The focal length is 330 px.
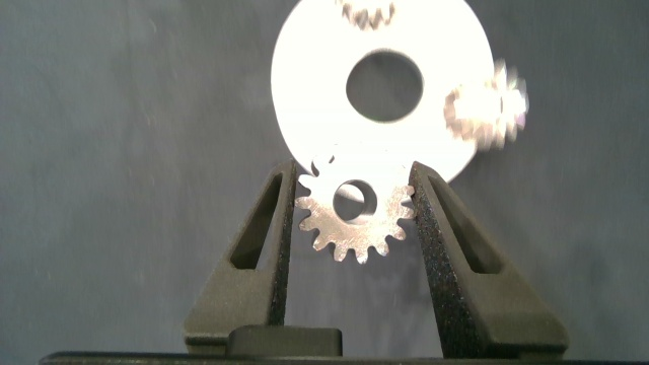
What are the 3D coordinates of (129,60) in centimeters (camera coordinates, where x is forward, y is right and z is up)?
(20.3, -12.2, 7.6)

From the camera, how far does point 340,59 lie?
20.7 cm

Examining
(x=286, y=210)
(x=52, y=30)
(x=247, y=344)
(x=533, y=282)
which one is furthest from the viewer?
(x=533, y=282)

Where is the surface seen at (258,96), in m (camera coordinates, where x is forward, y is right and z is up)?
(0.209, -0.042, 0.054)

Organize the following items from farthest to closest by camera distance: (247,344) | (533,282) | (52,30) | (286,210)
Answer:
(533,282) > (52,30) > (286,210) > (247,344)

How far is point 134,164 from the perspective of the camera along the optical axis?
20.7cm

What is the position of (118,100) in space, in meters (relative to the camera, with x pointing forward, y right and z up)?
(0.204, -0.129, 0.051)

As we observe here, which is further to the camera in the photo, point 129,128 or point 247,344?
point 129,128

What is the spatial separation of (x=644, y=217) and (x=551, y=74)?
123mm

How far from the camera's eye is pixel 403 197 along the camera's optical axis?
0.374ft

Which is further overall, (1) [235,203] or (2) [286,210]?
(1) [235,203]

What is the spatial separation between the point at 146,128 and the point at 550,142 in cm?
26.8

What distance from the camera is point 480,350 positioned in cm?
6.5

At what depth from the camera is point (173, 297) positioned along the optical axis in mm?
215

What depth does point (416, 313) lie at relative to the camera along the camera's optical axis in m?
0.227

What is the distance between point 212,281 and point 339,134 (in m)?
0.152

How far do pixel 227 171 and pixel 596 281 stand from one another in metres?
0.269

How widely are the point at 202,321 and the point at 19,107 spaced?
225mm

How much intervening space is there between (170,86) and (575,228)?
11.41 inches

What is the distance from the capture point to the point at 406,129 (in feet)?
0.697

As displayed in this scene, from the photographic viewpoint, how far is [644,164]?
0.752 feet

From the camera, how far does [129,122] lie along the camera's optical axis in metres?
0.205

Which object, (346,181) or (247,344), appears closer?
(247,344)
